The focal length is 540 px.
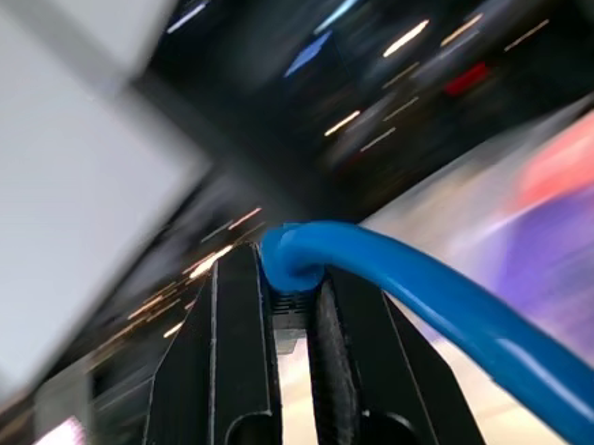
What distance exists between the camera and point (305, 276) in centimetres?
8.1

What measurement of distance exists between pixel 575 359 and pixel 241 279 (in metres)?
0.044

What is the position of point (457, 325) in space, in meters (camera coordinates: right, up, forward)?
(0.017, -0.011, 0.061)

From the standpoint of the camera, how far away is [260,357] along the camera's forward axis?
0.068m

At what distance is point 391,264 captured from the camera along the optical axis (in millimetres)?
65

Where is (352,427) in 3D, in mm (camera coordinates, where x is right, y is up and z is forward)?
(7, -25, 66)

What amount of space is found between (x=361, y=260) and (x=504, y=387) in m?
0.021

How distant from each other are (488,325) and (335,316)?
0.022m

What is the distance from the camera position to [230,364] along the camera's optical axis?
67 millimetres

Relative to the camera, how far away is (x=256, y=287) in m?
0.080

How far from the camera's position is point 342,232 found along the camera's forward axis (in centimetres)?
7.2

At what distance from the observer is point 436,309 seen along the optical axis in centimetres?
6.2

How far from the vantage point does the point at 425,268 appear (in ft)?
0.211

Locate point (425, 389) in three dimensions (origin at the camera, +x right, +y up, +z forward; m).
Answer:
(0.016, -0.021, 0.068)

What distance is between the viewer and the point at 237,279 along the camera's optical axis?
0.268 feet
